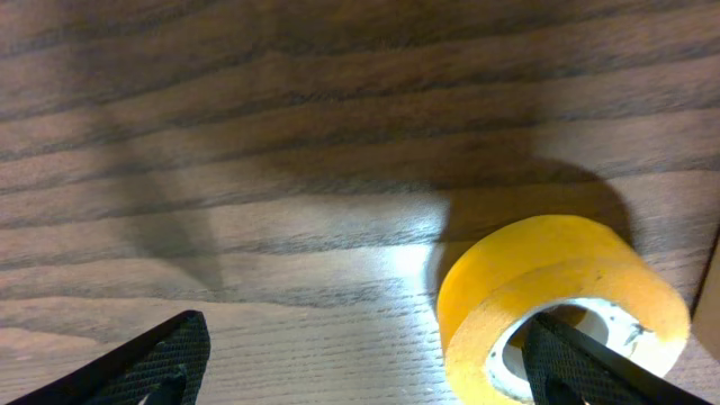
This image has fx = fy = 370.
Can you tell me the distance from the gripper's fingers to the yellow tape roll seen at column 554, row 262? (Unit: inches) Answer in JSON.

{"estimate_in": 2.0}

